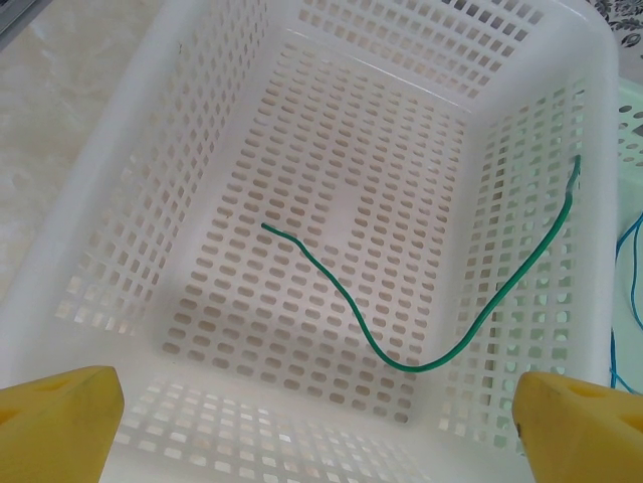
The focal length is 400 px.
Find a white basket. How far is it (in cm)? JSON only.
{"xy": [400, 133], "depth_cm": 32.5}
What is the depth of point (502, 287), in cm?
25.8
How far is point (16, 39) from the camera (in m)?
0.27
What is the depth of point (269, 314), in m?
0.26
